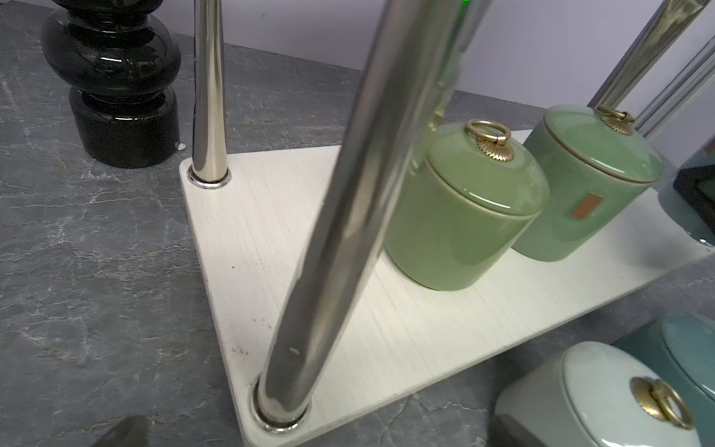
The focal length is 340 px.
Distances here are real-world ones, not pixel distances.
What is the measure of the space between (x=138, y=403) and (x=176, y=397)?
0.86 inches

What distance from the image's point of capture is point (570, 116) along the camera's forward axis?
25.8 centimetres

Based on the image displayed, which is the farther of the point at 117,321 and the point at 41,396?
the point at 117,321

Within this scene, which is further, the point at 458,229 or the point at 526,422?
the point at 526,422

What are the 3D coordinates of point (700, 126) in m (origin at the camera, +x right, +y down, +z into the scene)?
(0.613, -0.162, 0.732)

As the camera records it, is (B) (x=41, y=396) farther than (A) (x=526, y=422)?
No

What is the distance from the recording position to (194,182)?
0.754ft

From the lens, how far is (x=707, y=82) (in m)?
0.726

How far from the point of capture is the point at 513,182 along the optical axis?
0.197 meters

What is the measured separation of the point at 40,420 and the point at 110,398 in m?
0.035

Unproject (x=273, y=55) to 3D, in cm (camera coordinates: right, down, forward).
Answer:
(-13.6, -24.8, 54.3)

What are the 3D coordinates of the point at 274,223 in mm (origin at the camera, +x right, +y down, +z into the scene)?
(-58, 0, 233)

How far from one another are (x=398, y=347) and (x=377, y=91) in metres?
0.175

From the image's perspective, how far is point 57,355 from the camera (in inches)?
7.48

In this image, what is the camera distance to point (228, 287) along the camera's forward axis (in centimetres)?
18.9

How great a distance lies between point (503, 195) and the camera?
0.630 ft

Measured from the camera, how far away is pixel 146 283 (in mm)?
239

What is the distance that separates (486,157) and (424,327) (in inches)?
3.86

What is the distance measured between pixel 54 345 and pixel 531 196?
0.296 meters

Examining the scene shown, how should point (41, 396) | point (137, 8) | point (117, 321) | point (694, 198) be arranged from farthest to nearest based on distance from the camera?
point (694, 198)
point (137, 8)
point (117, 321)
point (41, 396)

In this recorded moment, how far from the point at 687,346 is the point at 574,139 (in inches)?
5.77

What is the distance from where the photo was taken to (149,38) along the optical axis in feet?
0.864

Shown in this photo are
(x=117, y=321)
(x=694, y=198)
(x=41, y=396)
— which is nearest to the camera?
(x=41, y=396)
